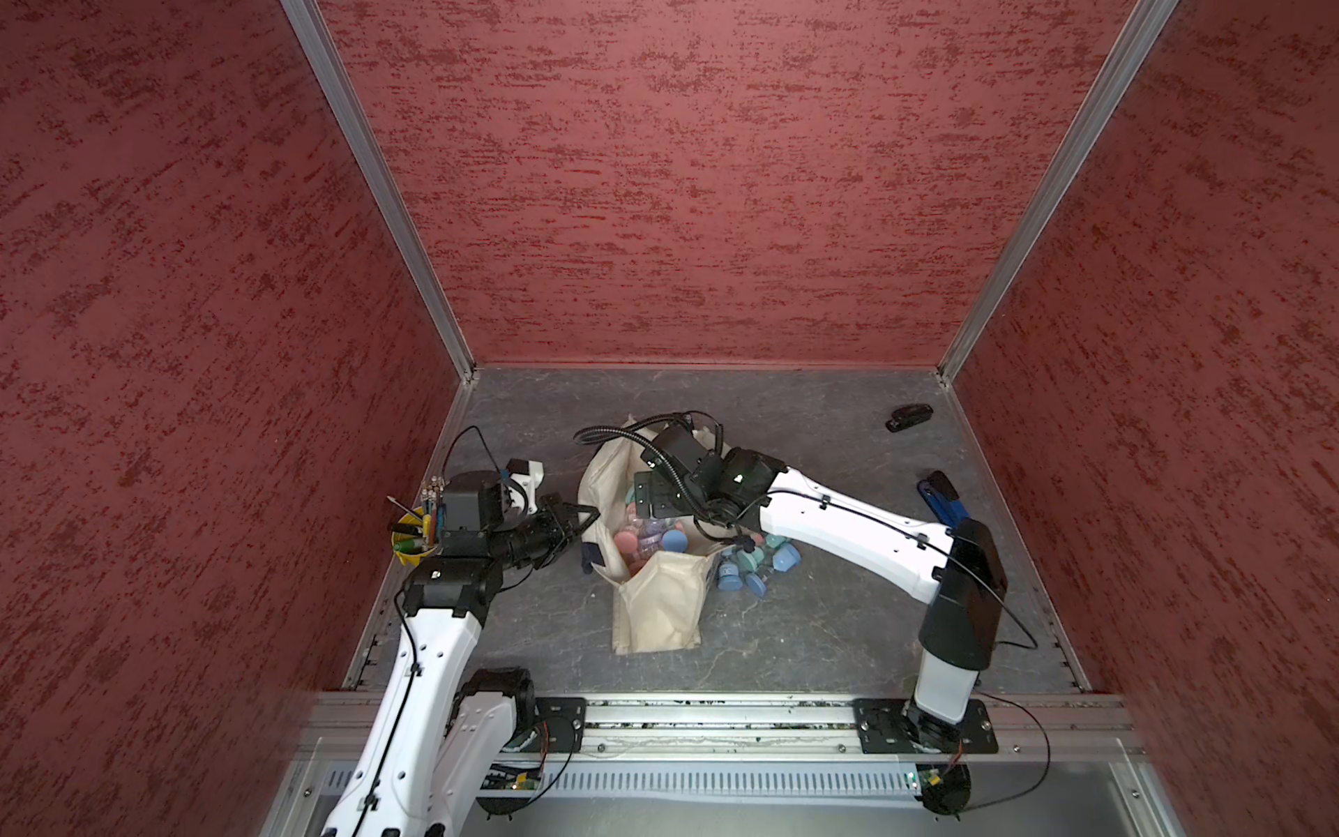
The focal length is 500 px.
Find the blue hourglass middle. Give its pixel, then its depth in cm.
(787, 556), 90.1 cm
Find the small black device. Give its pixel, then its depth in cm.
(904, 417), 110.0 cm
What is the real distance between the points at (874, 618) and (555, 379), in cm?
84.3
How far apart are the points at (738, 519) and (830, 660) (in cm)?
43.6
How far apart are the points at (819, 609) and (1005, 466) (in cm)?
53.6
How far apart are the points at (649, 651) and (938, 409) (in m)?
0.841
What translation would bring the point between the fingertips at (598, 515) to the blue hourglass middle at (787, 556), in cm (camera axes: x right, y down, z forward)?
31.0, 10.5, 15.1
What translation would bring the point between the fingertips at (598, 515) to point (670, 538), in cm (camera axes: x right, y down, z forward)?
10.4, 5.8, 9.3
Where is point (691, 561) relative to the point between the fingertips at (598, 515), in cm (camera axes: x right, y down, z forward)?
13.7, 5.1, -6.2
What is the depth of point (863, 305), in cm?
112.2
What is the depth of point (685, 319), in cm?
114.9
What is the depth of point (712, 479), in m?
0.599
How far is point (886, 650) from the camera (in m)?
0.832
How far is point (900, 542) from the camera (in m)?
0.478
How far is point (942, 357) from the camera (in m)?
1.248
